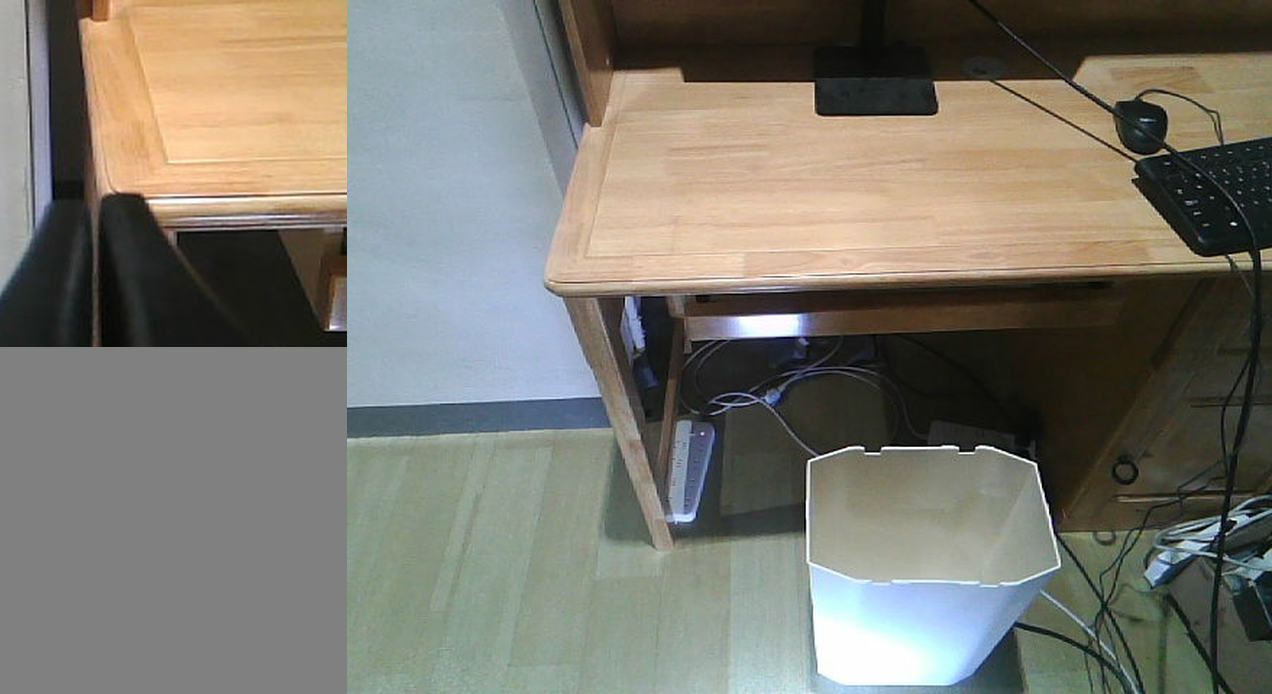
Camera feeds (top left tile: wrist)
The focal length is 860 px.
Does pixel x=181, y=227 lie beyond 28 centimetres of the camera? yes
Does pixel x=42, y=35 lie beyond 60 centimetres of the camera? yes
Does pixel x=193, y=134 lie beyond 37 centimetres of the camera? yes
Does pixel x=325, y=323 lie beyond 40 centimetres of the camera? yes
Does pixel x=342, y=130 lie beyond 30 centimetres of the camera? yes
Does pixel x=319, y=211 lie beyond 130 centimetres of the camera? no
